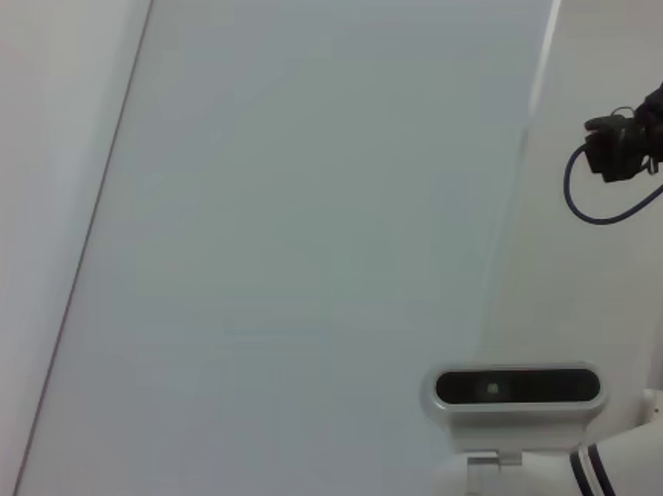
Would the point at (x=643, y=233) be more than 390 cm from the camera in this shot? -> No
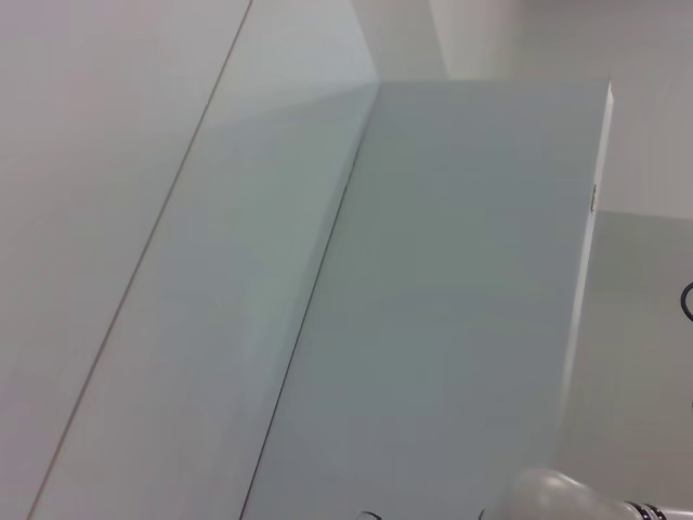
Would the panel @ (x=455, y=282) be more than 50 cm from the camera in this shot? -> Yes
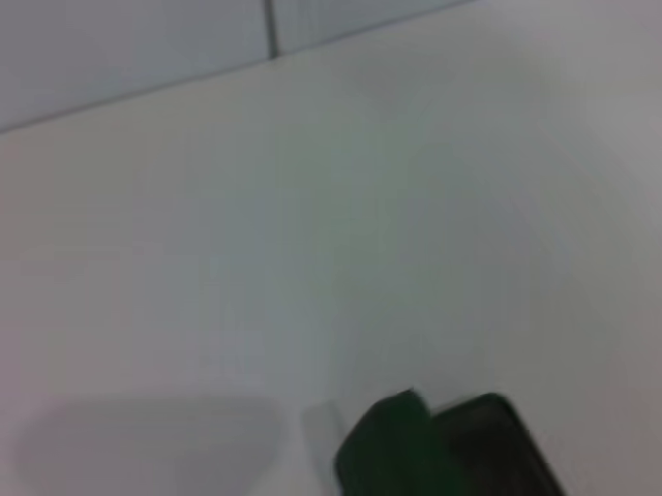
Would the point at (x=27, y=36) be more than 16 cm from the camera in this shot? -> Yes
